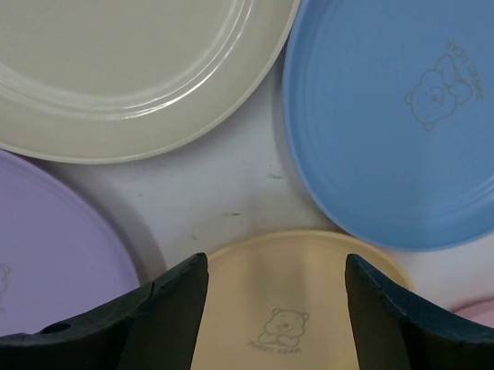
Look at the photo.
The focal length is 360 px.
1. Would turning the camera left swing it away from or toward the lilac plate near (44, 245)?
toward
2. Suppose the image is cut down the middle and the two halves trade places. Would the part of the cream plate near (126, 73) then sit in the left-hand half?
no
